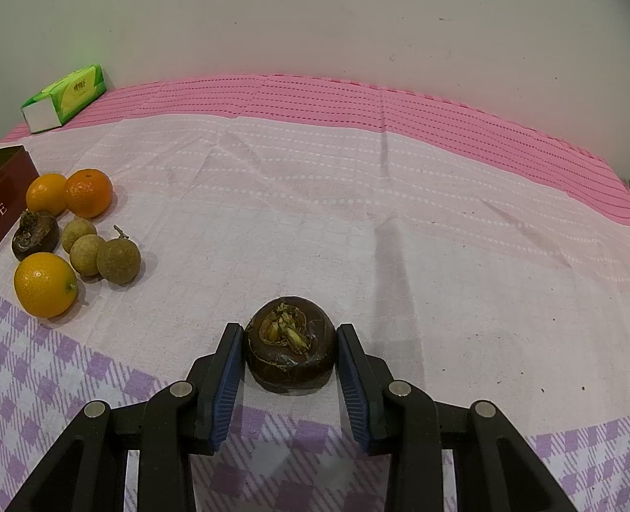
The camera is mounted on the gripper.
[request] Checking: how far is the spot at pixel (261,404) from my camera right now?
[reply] Close to 10.9 cm.
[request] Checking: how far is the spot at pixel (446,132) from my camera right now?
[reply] Close to 28.8 cm.
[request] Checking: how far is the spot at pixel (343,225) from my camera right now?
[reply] Close to 17.9 cm.
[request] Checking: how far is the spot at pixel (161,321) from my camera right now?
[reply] Close to 12.8 cm.
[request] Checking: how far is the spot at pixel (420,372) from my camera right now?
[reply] Close to 12.1 cm.
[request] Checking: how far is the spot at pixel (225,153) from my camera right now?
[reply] Close to 22.6 cm.
